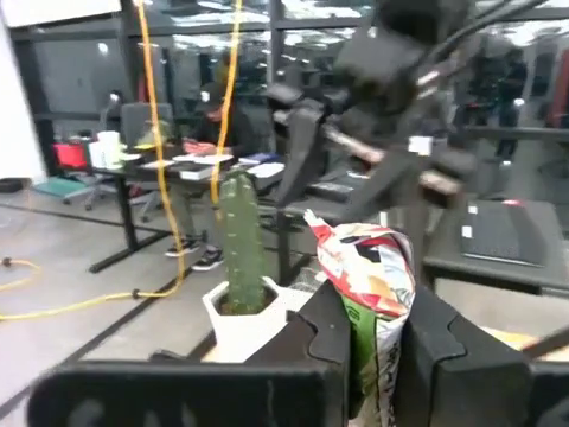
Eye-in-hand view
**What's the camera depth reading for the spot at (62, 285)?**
Measured from the camera, the spot at (62, 285) is 2.88 meters away.

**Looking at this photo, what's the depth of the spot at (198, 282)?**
From the viewpoint of this photo, the spot at (198, 282) is 2.83 meters away.

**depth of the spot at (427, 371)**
The spot at (427, 371) appears at a camera distance of 0.07 meters.

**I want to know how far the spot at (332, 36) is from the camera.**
The distance from the camera to the spot at (332, 36) is 3.44 meters.

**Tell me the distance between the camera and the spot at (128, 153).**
Looking through the camera, the spot at (128, 153) is about 2.65 meters away.

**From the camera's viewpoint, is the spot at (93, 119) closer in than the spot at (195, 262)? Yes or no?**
no

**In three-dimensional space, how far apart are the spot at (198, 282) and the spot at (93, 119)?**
In the real scene, the spot at (198, 282) and the spot at (93, 119) are separated by 3.06 meters, point to point.

